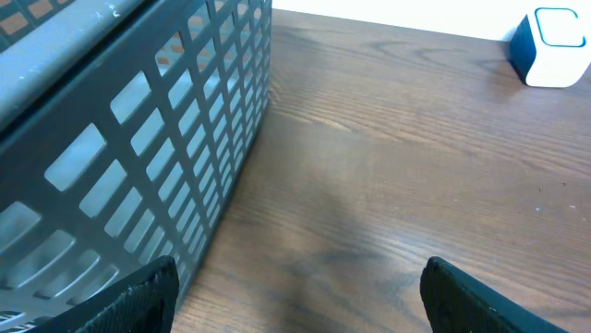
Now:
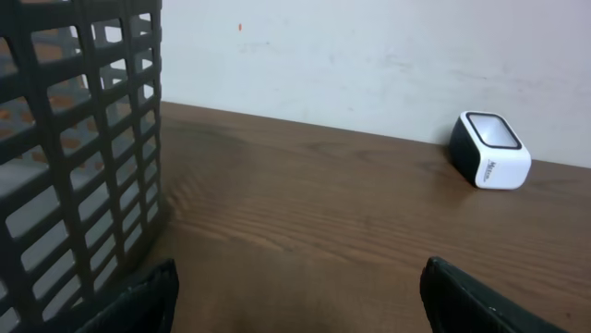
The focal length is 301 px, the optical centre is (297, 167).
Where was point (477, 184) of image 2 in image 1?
[528, 82]
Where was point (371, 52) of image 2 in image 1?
out of view
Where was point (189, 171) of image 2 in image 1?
[276, 70]
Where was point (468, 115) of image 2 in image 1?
[537, 10]
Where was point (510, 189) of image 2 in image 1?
[560, 87]
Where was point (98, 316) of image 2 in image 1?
on the gripper
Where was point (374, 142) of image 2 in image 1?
[435, 41]
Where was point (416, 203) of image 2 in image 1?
[463, 98]
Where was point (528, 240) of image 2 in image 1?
[558, 131]
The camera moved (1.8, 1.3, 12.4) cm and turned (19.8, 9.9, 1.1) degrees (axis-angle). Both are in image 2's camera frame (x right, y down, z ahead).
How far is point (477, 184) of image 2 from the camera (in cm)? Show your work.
Same point in image 1: (528, 82)
Lens distortion: small
Corrected for the turn = (528, 82) rotated by (-19.8, -9.9, -1.1) degrees = (448, 188)
Shift in x = 448 − 477 = -29 px
Pixels from centre = 448 − 297 = 151 px
Depth = (focal length × move right − pixels from centre × move ahead) ÷ shift = (301 × 1.8 − 151 × 12.4) ÷ (-29) = (541.8 − 1872.4) ÷ (-29) = -1330.6 ÷ (-29) = 45.9 cm
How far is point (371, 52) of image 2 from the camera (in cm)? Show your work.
Same point in image 1: out of view, so can't triangulate
Depth ≈ 54.1 cm
